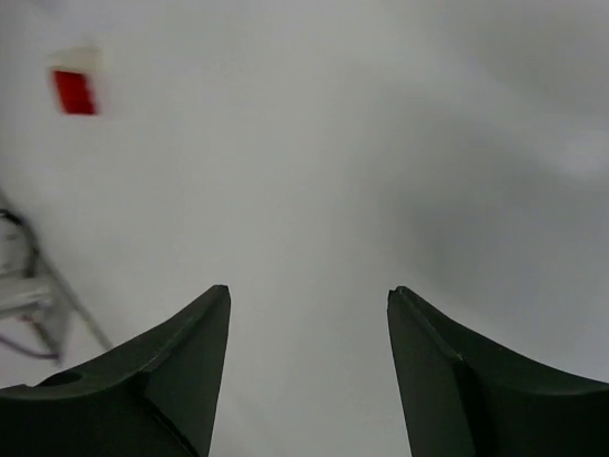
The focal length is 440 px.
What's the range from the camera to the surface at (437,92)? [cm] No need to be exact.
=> Looks like 27 cm.
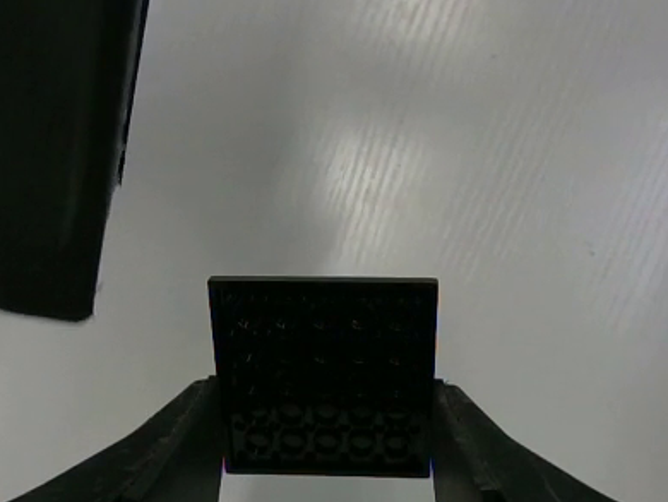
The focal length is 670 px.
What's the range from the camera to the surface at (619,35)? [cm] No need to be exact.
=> Looks like 30 cm.
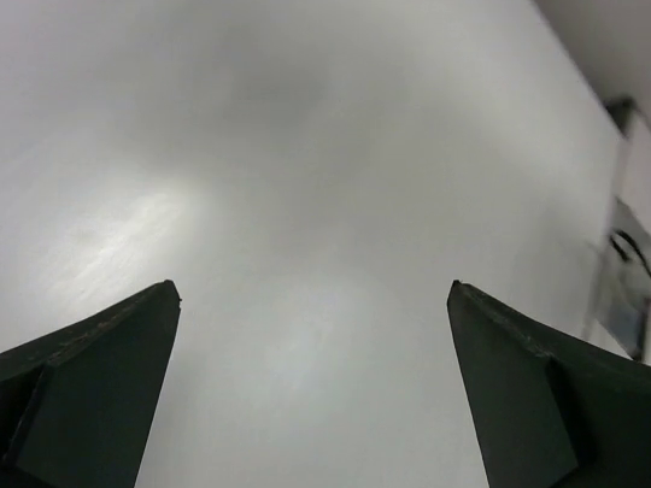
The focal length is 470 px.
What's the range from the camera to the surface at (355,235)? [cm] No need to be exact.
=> Looks like 37 cm.
